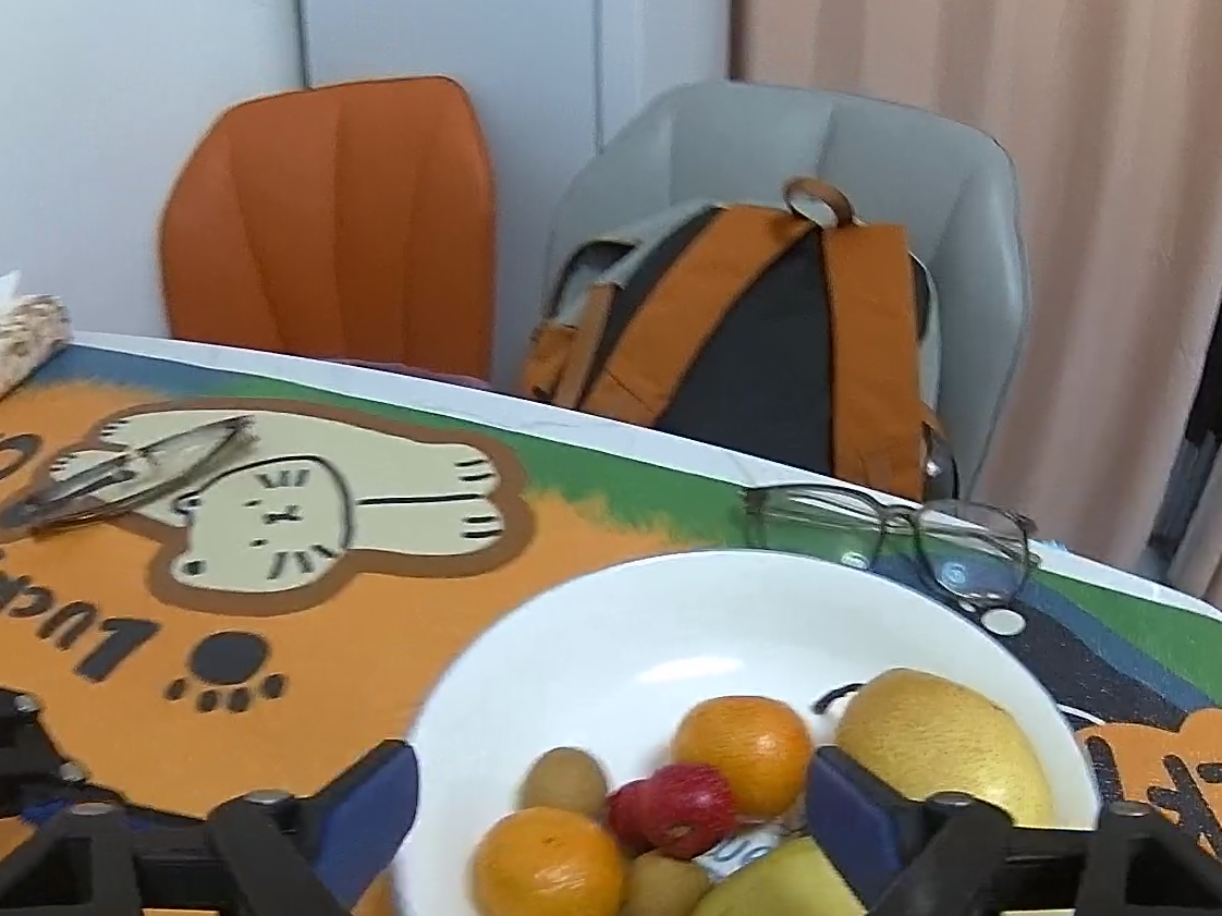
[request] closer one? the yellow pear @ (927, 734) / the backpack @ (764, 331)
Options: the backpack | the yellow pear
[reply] the yellow pear
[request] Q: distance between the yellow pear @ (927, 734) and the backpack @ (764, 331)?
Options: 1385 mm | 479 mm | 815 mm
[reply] 479 mm
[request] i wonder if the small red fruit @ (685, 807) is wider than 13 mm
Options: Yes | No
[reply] Yes
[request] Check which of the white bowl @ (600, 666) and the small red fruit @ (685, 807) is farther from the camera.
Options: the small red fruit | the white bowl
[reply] the white bowl
